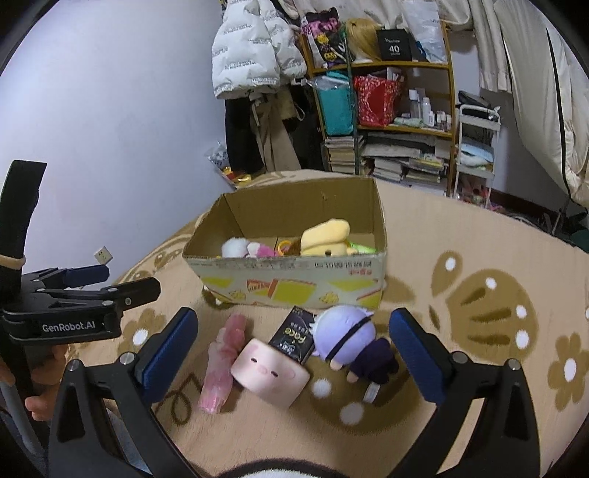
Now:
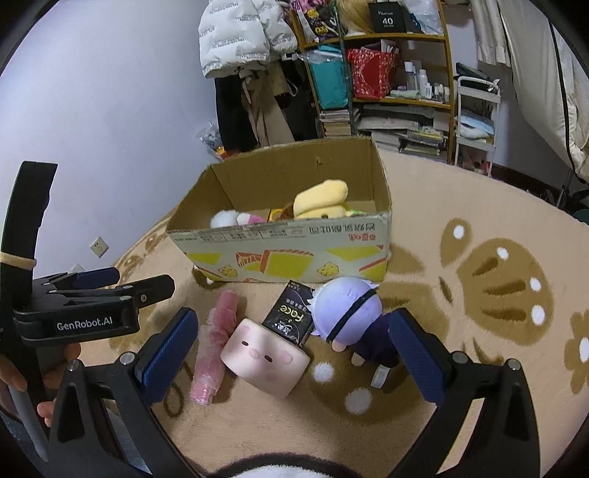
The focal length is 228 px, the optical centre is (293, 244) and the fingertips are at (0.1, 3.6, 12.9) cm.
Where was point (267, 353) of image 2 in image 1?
[274, 370]
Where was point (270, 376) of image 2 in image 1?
[275, 389]
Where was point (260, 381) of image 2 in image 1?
[266, 393]
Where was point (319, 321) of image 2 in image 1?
[319, 343]
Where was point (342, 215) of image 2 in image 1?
[343, 252]
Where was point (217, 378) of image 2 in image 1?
[226, 390]
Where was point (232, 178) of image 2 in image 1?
[243, 208]
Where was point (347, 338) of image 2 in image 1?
[343, 358]
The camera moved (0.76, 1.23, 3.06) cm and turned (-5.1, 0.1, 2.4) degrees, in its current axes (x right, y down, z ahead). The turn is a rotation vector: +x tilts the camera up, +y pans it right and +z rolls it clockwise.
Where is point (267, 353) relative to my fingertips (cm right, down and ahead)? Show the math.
Same point in image 1: (274, 370)
Lens distortion: noticeable, but triangulation still works here
Without the rotation = (274, 370) rotated by (5.1, -0.1, -2.4) degrees = (279, 345)
Disparity in x = 279 - 267 = 12 px
Pixels from centre = 279 - 293 = -14 px
Depth = (focal length * move right - pixels from centre * move ahead) / disparity = (228 * 0.76 - (-14) * 3.06) / 12 = (173.28 - (-42.84)) / 12 = 216.12 / 12 = 18.0 cm
Right of the camera: about -2.2 cm
Down from the camera: about 9.5 cm
Offset = (right, down, depth) - fingertips = (-2.2, 9.5, 18.0) - (0.1, 3.6, 12.9) = (-2.3, 5.9, 5.1) cm
Between the fingers? no
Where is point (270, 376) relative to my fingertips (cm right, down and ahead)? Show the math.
Same point in image 1: (275, 389)
Lens distortion: too large to triangulate
Depth by eye: about 17.2 cm
Right of the camera: about -2.0 cm
Down from the camera: about 11.5 cm
Offset = (right, down, depth) - fingertips = (-2.0, 11.5, 17.2) - (0.1, 3.6, 12.9) = (-2.1, 7.9, 4.3) cm
Between the fingers? no
